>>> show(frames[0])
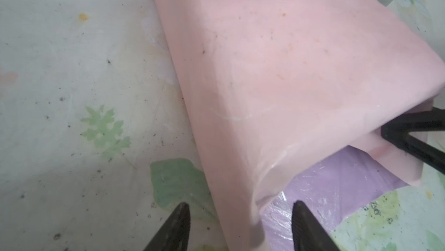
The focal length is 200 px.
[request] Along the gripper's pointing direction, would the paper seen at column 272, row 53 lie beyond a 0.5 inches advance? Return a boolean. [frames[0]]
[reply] true
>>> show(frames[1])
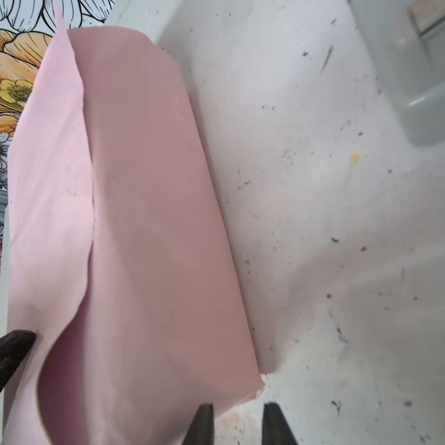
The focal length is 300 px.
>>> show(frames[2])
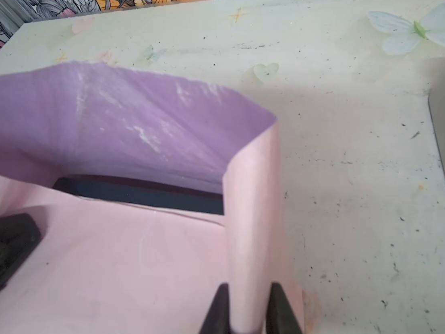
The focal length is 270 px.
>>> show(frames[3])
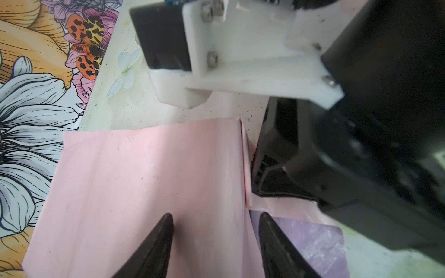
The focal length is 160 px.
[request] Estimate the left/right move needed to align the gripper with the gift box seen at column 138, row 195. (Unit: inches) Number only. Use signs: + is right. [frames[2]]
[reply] -2.2
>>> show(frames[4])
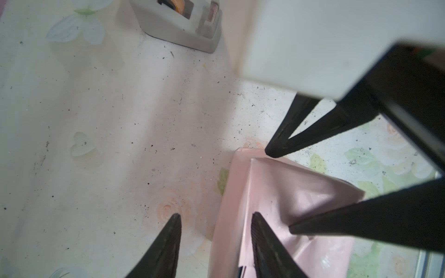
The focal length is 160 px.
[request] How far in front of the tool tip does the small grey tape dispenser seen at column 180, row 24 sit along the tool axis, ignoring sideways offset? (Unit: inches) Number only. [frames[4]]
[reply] 7.2
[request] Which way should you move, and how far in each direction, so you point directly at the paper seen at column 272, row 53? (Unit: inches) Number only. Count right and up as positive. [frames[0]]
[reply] +0.6, +2.5
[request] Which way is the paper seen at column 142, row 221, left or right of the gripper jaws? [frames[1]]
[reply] left
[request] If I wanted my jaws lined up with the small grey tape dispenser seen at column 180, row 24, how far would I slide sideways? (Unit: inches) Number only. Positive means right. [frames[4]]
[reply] -1.8
